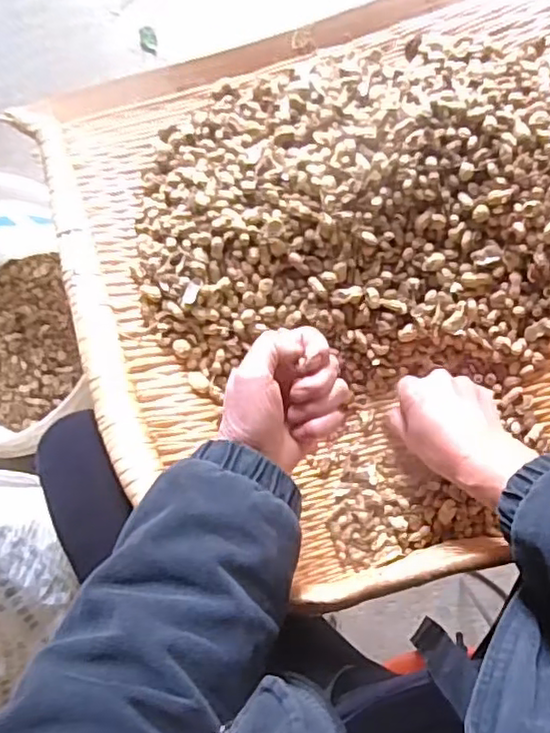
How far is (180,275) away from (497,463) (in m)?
0.301

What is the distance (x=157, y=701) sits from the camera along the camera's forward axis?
0.316m

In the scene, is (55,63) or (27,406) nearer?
(27,406)

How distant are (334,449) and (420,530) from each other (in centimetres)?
11.1

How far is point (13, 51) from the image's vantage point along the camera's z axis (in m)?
1.203

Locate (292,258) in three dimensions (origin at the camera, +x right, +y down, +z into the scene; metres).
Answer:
(0.019, -0.088, 0.568)

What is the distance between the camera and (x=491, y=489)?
0.438 m

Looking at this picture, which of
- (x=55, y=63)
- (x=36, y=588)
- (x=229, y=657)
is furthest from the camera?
(x=55, y=63)

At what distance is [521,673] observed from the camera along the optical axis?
320 millimetres

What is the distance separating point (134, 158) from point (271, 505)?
38.7 cm

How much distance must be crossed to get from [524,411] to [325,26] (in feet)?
1.296

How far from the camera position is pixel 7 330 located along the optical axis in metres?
0.909

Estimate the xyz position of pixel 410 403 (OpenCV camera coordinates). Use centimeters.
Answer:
(11.2, 3.2, 51.2)

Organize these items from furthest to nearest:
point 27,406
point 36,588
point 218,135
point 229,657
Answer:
1. point 27,406
2. point 218,135
3. point 36,588
4. point 229,657

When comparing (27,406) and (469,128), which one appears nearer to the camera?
(469,128)

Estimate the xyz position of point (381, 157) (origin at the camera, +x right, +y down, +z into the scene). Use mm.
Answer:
(92, -169, 556)

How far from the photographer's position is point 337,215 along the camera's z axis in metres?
0.556

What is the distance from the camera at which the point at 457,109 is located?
536mm

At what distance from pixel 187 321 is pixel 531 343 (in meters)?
0.298

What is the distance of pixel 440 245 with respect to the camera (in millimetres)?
559

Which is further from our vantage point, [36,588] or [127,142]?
[127,142]

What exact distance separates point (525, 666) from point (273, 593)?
0.166 meters

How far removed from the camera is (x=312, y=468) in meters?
0.589
